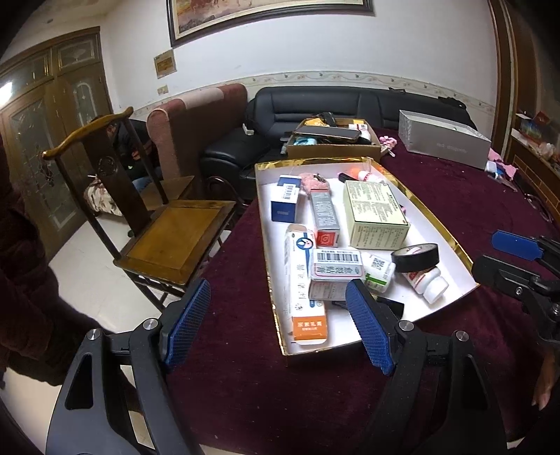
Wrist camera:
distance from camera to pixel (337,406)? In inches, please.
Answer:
Estimated at 5.0in.
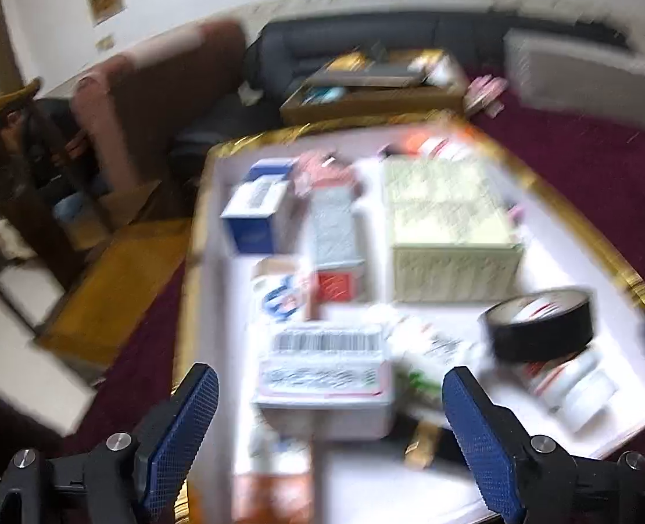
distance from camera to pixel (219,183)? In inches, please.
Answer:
Estimated at 11.1in.
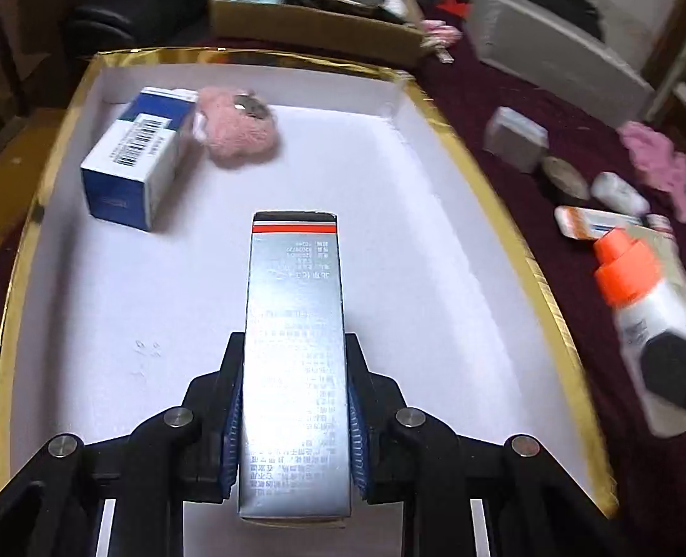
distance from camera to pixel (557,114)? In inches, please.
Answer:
Estimated at 16.8in.
